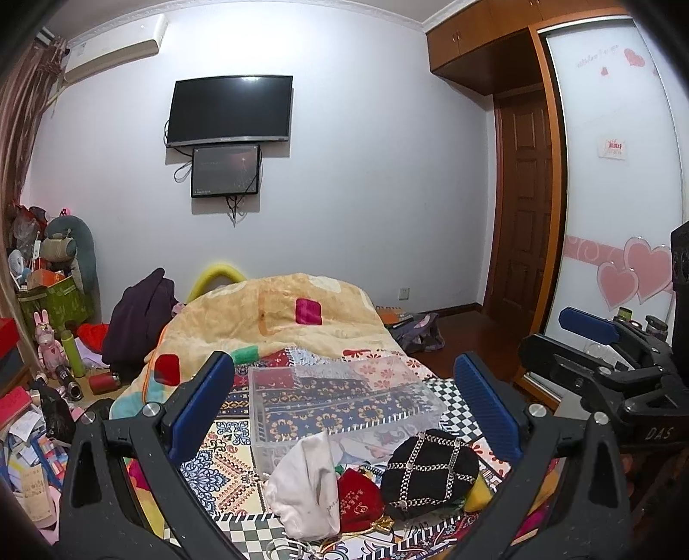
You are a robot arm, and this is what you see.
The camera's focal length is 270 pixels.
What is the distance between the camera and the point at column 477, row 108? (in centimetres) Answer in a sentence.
The point at column 477, row 108 lies at roughly 178.4 cm from the camera.
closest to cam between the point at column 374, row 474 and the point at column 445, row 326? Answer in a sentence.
Weighing the point at column 374, row 474 against the point at column 445, row 326 for camera distance, the nearer is the point at column 374, row 474.
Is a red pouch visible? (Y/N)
Y.
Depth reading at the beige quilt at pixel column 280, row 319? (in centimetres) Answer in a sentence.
Relative to the camera, the beige quilt at pixel column 280, row 319 sits at a depth of 77.5 cm.
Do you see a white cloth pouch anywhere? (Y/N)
Y.
